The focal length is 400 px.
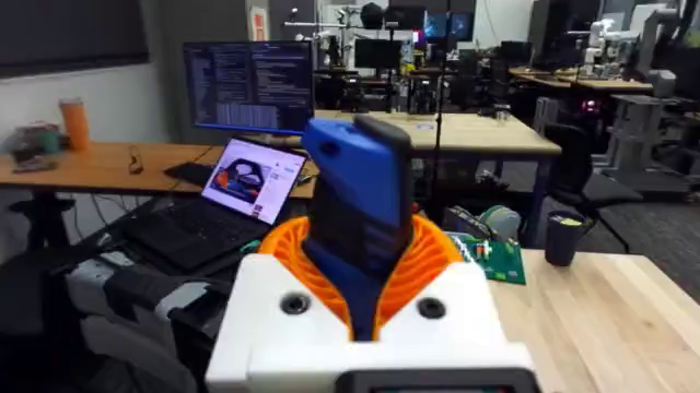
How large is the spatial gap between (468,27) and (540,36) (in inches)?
38.20

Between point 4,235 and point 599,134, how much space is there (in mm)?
5130

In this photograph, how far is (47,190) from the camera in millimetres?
1739

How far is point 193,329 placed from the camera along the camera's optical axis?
14.07 inches

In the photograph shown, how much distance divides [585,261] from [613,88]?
4.004m

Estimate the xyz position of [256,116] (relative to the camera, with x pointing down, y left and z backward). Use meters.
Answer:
(-0.381, 0.501, -2.040)

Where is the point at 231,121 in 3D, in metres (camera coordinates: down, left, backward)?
(-0.365, 0.650, -2.105)

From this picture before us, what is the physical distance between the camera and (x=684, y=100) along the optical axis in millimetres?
3892

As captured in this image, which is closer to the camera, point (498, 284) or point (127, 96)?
point (498, 284)

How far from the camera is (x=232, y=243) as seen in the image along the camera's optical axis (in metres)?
0.965

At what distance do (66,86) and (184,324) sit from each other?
2706mm

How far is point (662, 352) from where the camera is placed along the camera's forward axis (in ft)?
2.009

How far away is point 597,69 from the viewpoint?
471.8 centimetres

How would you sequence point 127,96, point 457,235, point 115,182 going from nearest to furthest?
point 457,235 → point 115,182 → point 127,96

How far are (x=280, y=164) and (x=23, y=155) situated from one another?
1733 millimetres

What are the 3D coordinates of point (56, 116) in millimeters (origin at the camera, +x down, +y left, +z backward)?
(-441, 1761, -2355)

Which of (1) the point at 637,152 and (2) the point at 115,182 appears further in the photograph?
(1) the point at 637,152

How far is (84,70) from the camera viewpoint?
2.556 meters

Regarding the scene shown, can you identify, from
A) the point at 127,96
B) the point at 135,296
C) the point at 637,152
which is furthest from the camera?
the point at 637,152

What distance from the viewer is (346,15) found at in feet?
15.728

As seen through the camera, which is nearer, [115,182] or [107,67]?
[115,182]

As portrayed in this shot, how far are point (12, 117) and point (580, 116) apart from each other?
15.980 ft

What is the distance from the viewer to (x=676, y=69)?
403.9 cm
